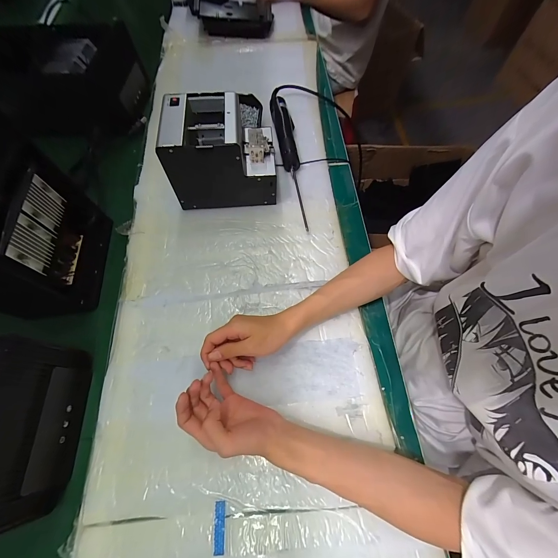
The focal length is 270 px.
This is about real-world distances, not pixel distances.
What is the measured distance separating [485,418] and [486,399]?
0.018 metres

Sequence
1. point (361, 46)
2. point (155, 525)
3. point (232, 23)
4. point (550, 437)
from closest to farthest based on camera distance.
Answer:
1. point (550, 437)
2. point (155, 525)
3. point (232, 23)
4. point (361, 46)

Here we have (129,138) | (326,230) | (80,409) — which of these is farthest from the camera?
(129,138)

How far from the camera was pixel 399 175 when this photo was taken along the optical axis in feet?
4.063

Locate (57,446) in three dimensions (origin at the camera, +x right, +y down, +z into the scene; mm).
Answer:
(-279, 211, 340)

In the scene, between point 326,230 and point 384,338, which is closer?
point 384,338

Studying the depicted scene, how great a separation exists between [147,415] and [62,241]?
13.12 inches

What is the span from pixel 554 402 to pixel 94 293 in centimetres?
59.3

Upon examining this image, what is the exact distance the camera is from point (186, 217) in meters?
0.511

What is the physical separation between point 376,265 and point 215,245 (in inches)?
10.87

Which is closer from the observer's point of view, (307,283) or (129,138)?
(307,283)

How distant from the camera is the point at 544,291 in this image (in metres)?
0.223

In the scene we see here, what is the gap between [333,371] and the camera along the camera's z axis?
39.7 cm

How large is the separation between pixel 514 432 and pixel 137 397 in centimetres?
43.0

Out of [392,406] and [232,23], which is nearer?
[392,406]

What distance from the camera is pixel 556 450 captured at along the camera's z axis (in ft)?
0.696

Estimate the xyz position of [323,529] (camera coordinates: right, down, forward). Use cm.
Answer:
(5.3, 29.6, 31.8)

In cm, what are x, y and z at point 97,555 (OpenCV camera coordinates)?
(-20.9, 31.7, 30.9)

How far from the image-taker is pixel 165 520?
0.321m

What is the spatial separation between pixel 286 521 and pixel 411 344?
29.9cm

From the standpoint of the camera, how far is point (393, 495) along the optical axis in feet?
0.947

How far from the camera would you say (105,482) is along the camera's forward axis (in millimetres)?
336

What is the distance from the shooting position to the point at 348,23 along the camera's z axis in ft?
2.960
